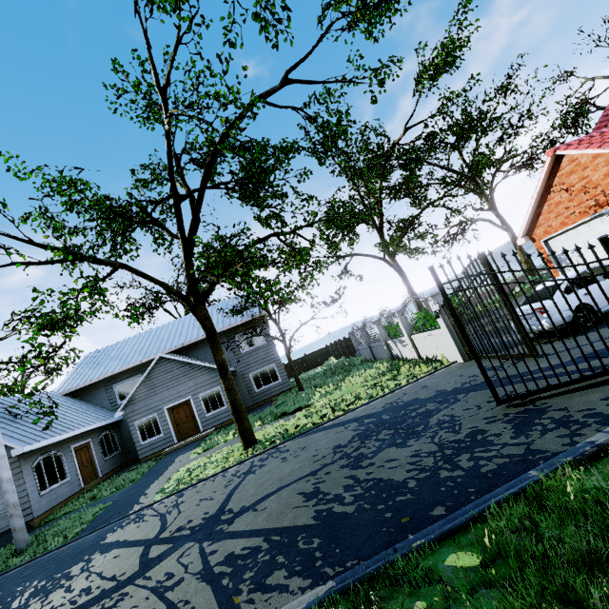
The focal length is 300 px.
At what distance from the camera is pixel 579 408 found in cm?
459

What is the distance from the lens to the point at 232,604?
361 cm

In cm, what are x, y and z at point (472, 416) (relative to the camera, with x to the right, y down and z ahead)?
(324, 216, 588)

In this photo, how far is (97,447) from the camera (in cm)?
1820

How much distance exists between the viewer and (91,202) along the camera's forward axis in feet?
33.0

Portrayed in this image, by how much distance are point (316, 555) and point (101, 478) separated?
1937 centimetres

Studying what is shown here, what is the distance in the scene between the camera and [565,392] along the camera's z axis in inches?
207

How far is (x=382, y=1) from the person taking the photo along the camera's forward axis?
911cm

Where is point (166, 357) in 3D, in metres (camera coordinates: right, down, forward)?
(-8.55, 3.28, 18.94)

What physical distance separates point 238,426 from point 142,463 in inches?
384

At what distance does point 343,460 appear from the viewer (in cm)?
641

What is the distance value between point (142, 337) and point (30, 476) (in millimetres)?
13343

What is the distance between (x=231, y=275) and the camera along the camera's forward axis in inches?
333

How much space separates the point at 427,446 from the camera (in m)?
5.43

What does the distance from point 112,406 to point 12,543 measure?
1009 centimetres

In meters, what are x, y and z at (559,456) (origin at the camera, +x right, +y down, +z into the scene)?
(3.16, 1.89, 3.78)

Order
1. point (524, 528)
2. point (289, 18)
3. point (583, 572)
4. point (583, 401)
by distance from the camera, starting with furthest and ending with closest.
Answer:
point (289, 18) → point (583, 401) → point (524, 528) → point (583, 572)

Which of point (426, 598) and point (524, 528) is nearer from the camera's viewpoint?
point (426, 598)

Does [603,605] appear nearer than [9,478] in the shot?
Yes

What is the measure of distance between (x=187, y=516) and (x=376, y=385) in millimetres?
7587

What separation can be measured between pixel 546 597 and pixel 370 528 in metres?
2.01

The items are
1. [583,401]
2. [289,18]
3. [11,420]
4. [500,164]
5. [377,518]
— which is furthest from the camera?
[500,164]

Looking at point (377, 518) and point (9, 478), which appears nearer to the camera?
point (377, 518)
